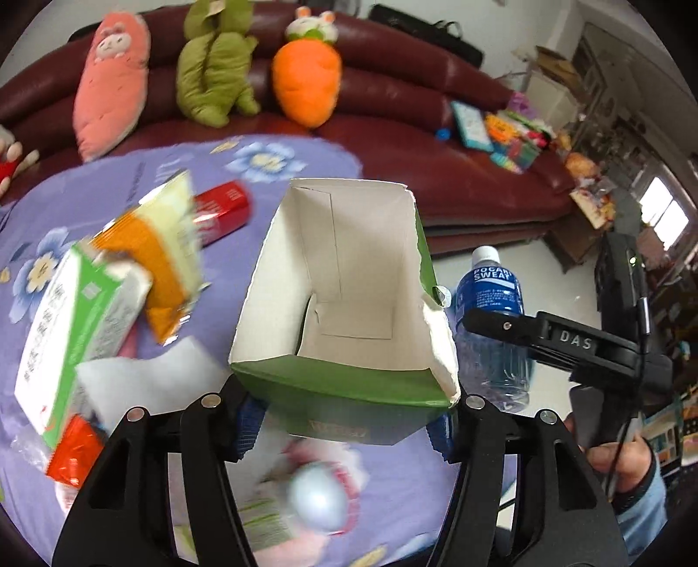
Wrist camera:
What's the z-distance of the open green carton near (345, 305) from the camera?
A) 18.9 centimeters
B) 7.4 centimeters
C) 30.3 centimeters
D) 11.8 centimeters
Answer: A
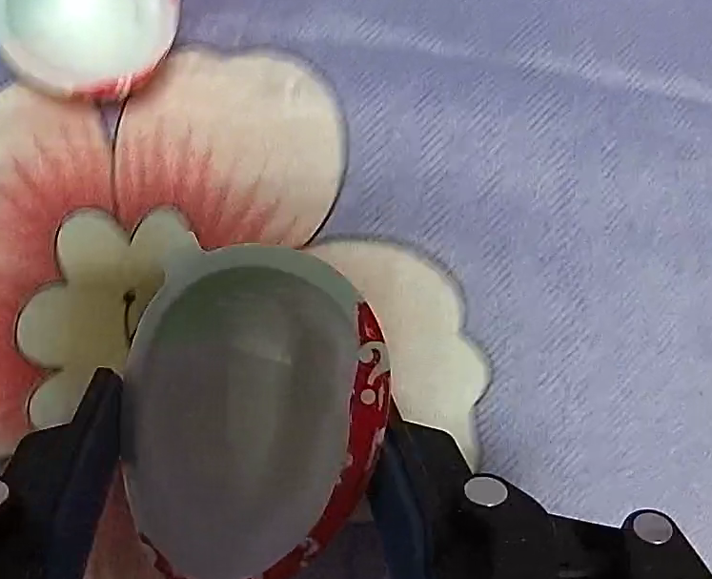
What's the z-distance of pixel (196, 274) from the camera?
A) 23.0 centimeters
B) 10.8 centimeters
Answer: B
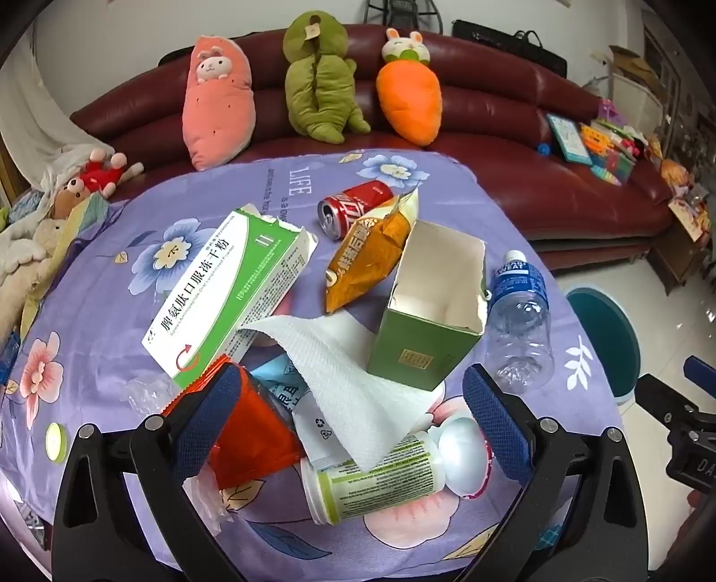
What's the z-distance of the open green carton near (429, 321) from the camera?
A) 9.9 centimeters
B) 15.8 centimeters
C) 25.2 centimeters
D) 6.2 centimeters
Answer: B
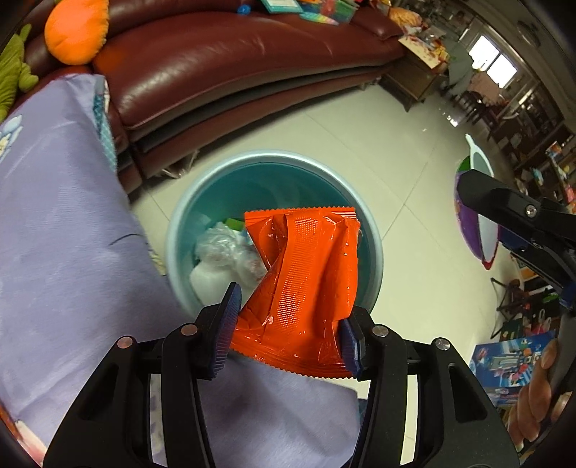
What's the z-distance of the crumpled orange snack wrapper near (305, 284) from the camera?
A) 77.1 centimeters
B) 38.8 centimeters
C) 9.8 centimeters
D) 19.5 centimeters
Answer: C
